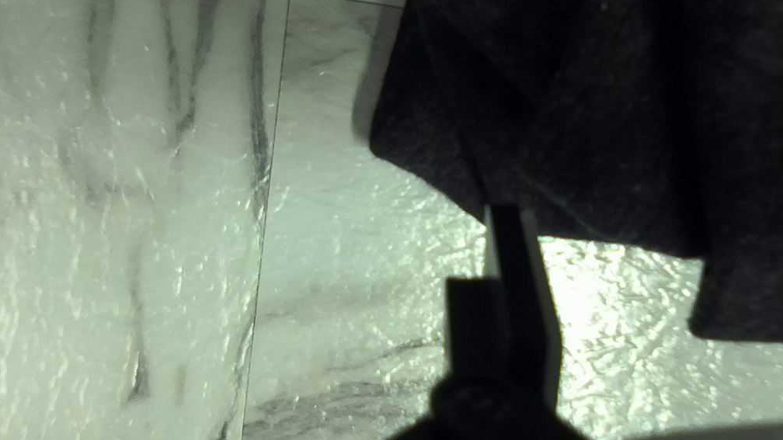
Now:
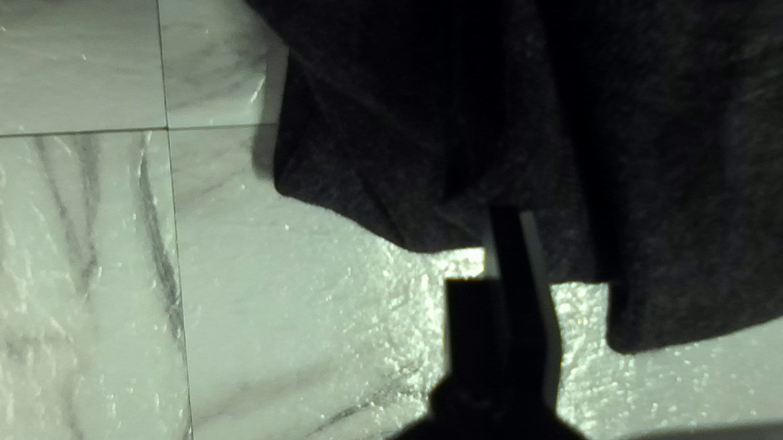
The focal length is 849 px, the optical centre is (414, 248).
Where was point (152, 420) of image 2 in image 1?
[216, 306]
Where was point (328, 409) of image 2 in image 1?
[397, 335]
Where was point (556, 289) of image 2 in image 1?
[652, 251]
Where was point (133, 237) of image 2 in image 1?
[236, 97]
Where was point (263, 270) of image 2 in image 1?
[358, 162]
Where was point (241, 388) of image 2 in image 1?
[312, 289]
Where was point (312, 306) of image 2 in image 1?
[400, 213]
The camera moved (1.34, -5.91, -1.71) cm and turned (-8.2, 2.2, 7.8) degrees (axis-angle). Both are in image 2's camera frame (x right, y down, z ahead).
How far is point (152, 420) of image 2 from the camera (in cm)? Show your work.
In image 1: (216, 306)
Lens distortion: small
With the camera's turn undone = (216, 306) rotated by (8.2, -2.2, -7.8) degrees = (183, 213)
Parallax in y = 213 - 420 = -207 px
Pixels from centre = 213 - 248 = -35 px
Depth = (focal length * move down - pixels from centre * move ahead) / parallax = (849 * (-5.91) - (-35) * (-1.71)) / (-207) = (-5017.59 - 59.85) / (-207) = -5077.44 / (-207) = 24.5 cm
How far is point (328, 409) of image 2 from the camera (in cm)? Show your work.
In image 1: (397, 335)
Lens distortion: small
With the camera's turn undone = (397, 335) rotated by (8.2, -2.2, -7.8) degrees = (368, 217)
Parallax in y = 217 - 409 = -192 px
Pixels from centre = 217 - 248 = -31 px
Depth = (focal length * move down - pixels from centre * move ahead) / parallax = (849 * (-5.91) - (-31) * (-1.71)) / (-192) = (-5017.59 - 53.01) / (-192) = -5070.6 / (-192) = 26.4 cm
